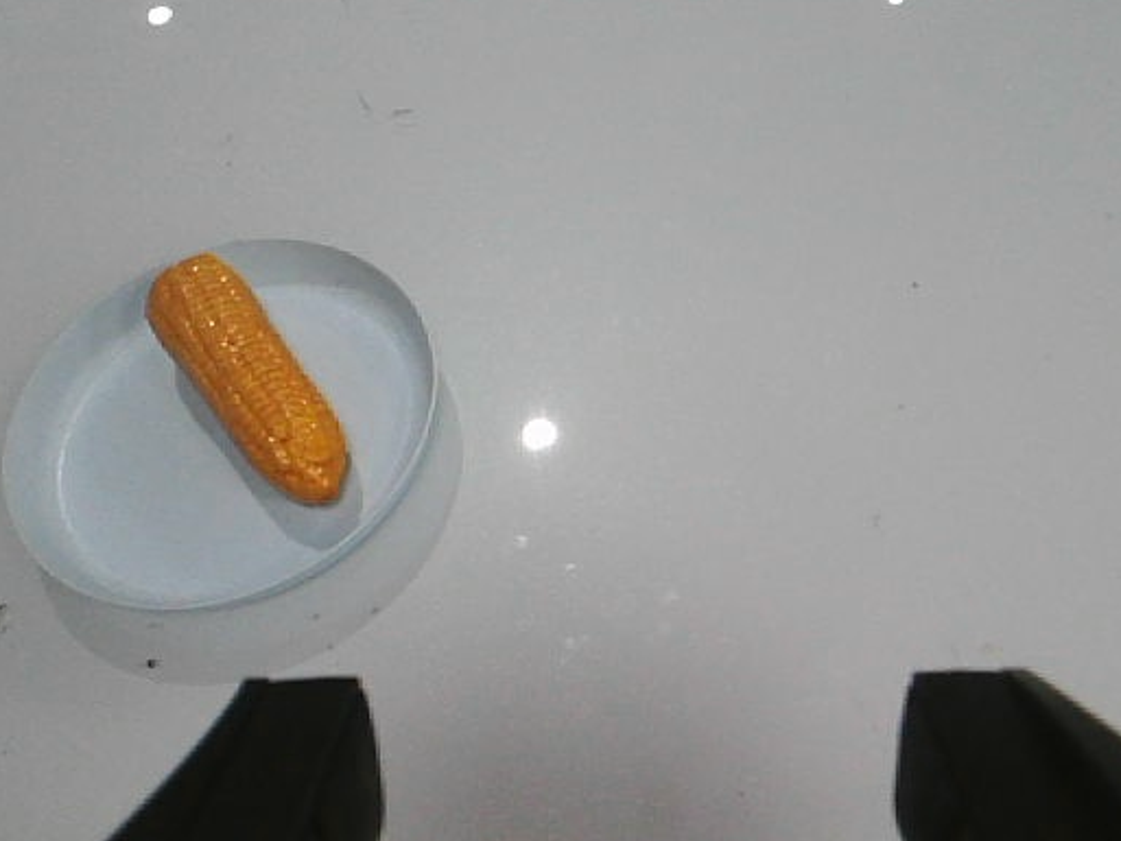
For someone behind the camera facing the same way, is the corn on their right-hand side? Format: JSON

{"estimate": "no"}

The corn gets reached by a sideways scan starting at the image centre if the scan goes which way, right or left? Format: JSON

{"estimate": "left"}

